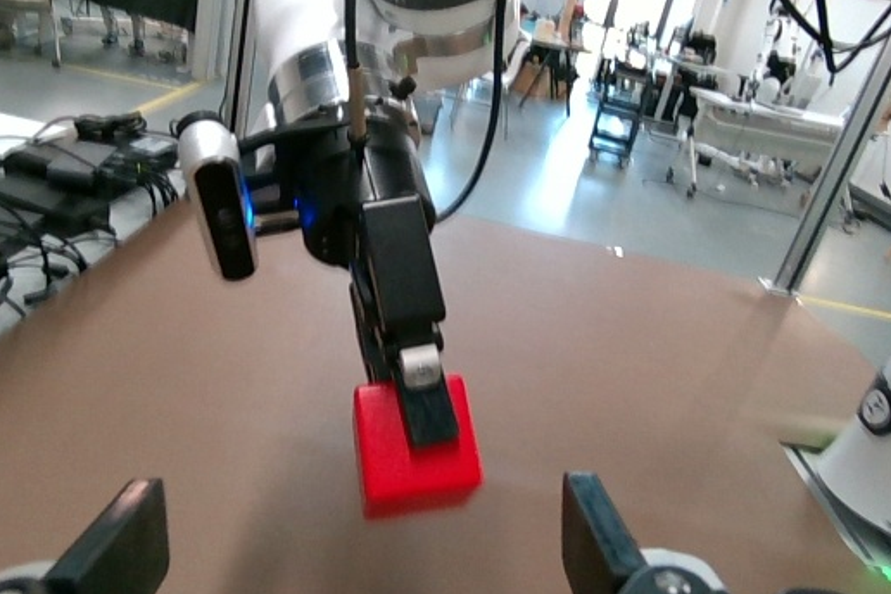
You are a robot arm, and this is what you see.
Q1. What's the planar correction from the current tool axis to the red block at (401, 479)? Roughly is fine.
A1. 1 cm to the right, 7 cm down

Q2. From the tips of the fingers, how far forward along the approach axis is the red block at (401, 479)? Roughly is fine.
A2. 16 cm

